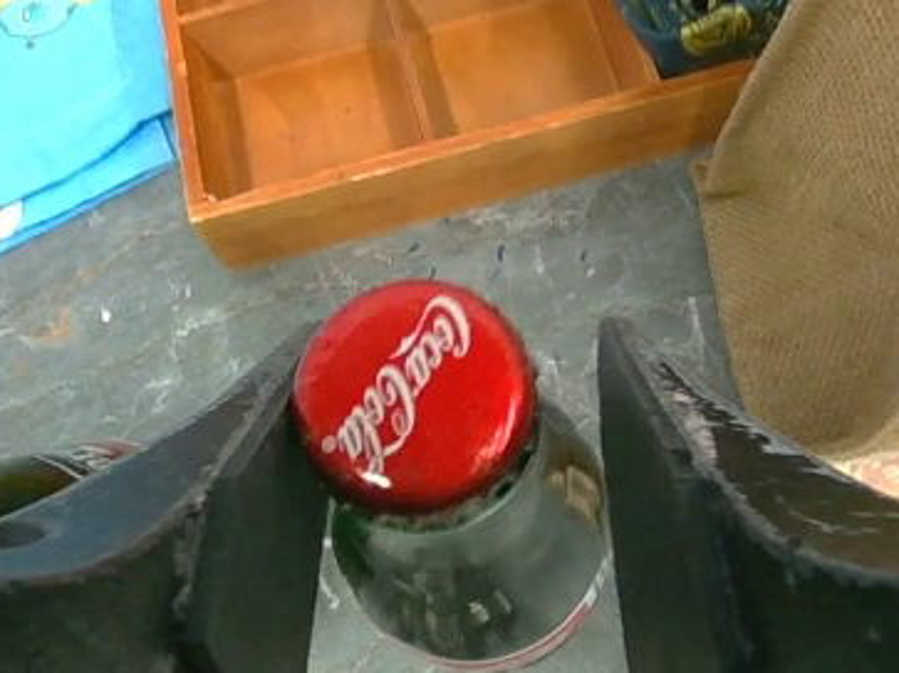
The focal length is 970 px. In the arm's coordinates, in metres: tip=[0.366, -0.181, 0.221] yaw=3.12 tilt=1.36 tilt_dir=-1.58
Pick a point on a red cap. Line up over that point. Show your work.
Red cap: pixel (412, 379)
Spot straight below the gripper: (465, 340)
Offset right in the image: about -0.005 m
Offset up in the image: about -0.015 m
Image right, in the arm's axes = (cos(yaw), sin(yaw)) = (cos(3.12), sin(3.12)) = (-1.000, 0.022)
Image up, in the arm's axes = (-sin(yaw), cos(yaw)) = (-0.022, -1.000)
Move = offset right * image right + offset up * image up = -0.005 * (-1.000, 0.022) + (-0.015) * (-0.022, -1.000) = (0.005, 0.015) m
New position = tip + move = (0.366, -0.181) + (0.005, 0.015) = (0.371, -0.166) m
Distance to move = sqrt(0.005^2 + 0.015^2) = 0.016 m
Already lined up (within 0.02 m)? 0.016 < 0.02, so yes
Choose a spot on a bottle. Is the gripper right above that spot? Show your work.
Bottle: pixel (469, 528)
Spot straight below the gripper: (465, 340)
Offset right in the image: about 0.001 m
Offset up in the image: about -0.030 m
Image right, in the arm's axes = (cos(yaw), sin(yaw)) = (cos(3.12), sin(3.12)) = (-1.000, 0.022)
Image up, in the arm's axes = (-sin(yaw), cos(yaw)) = (-0.022, -1.000)
Move = offset right * image right + offset up * image up = 0.001 * (-1.000, 0.022) + (-0.030) * (-0.022, -1.000) = (0.000, 0.030) m
New position = tip + move = (0.366, -0.181) + (0.000, 0.030) = (0.366, -0.151) m
Distance to move = sqrt(0.000^2 + 0.030^2) = 0.030 m
Lined up (within 0.02 m)? 0.030 >= 0.02, so no
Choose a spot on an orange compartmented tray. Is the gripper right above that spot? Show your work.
Orange compartmented tray: pixel (362, 92)
Spot straight below the gripper: (465, 340)
Offset right in the image: about -0.058 m
Offset up in the image: about 0.180 m
Image right, in the arm's axes = (cos(yaw), sin(yaw)) = (cos(3.12), sin(3.12)) = (-1.000, 0.022)
Image up, in the arm's axes = (-sin(yaw), cos(yaw)) = (-0.022, -1.000)
Move = offset right * image right + offset up * image up = -0.058 * (-1.000, 0.022) + 0.180 * (-0.022, -1.000) = (0.054, -0.181) m
New position = tip + move = (0.366, -0.181) + (0.054, -0.181) = (0.420, -0.362) m
Distance to move = sqrt(0.054^2 + (-0.181)^2) = 0.189 m
Lined up (within 0.02 m)? 0.189 >= 0.02, so no
